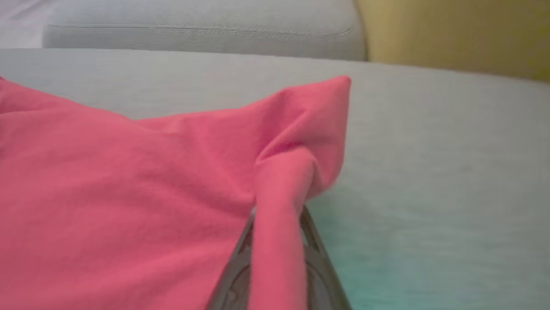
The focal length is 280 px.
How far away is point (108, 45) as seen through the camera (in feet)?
1.493

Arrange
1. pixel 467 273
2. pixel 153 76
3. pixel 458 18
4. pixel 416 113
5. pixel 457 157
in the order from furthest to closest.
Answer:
1. pixel 458 18
2. pixel 153 76
3. pixel 416 113
4. pixel 457 157
5. pixel 467 273

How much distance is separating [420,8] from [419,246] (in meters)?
0.360

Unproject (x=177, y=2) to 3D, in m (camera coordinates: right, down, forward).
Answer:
(-0.156, -0.242, 0.470)

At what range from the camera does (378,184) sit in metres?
0.152

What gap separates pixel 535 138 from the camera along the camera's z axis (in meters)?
0.191

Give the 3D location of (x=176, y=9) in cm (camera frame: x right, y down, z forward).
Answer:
(-15.5, -22.6, 46.1)

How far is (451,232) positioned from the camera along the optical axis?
131mm

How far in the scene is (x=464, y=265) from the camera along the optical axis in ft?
0.387

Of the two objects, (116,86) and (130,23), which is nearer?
(116,86)

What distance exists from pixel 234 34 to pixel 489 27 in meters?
0.338

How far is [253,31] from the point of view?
0.440 m

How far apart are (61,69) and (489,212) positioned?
1.109 feet

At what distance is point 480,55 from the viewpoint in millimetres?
377

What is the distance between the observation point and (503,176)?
0.529 ft

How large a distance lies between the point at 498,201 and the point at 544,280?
46 mm

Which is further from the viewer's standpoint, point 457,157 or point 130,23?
point 130,23

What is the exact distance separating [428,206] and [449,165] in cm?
3.9

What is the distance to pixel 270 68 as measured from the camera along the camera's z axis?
0.261 meters

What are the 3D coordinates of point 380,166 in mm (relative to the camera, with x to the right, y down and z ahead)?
(62, 7, 162)

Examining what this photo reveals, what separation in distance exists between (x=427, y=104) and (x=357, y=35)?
11.41 inches

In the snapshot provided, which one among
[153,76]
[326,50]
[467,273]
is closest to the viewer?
[467,273]

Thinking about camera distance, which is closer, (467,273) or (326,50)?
(467,273)
